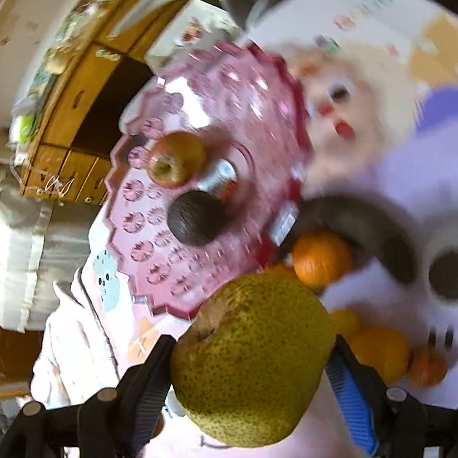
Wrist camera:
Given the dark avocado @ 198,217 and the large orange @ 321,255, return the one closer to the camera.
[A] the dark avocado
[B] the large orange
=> B
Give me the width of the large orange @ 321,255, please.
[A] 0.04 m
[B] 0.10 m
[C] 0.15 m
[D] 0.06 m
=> A
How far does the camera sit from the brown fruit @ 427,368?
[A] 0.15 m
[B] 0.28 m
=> A
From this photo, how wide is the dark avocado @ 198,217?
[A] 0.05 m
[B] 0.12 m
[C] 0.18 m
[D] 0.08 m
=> A
